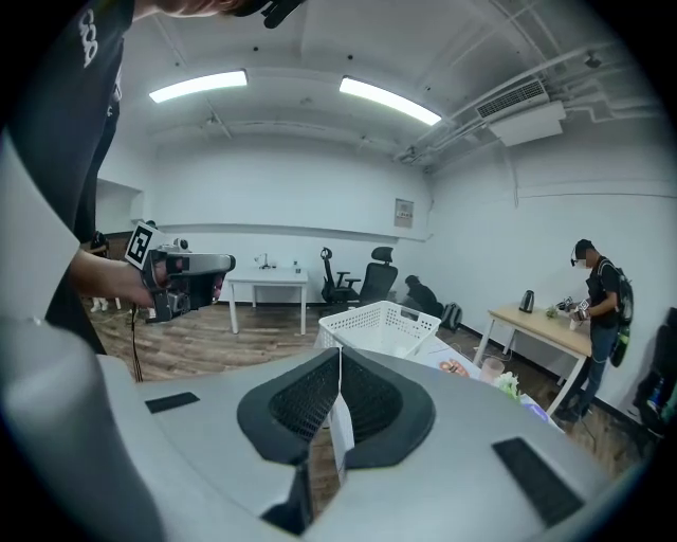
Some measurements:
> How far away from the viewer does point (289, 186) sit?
98.3 in
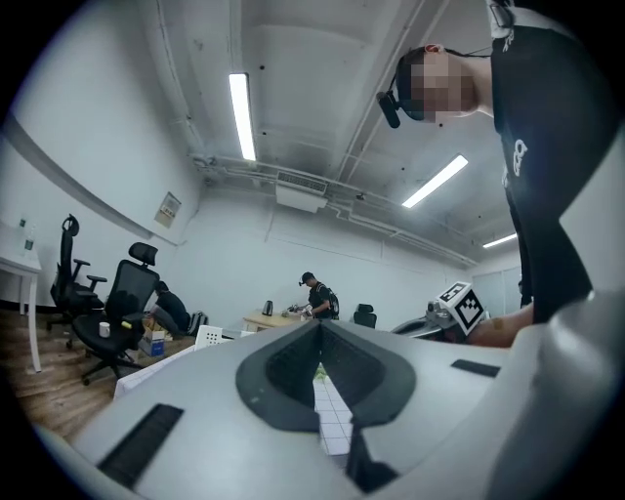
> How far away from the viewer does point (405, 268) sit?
133.2 in
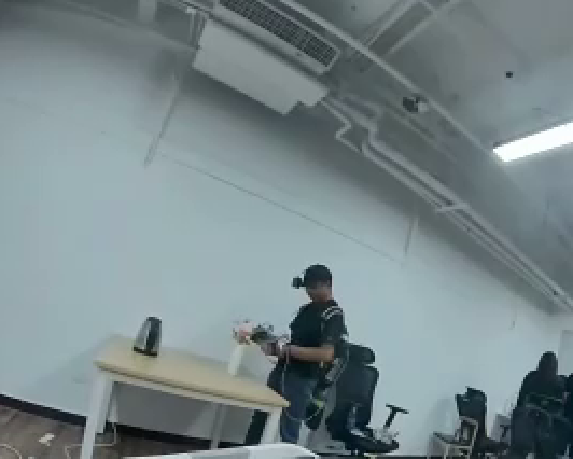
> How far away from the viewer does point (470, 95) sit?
113.4 in
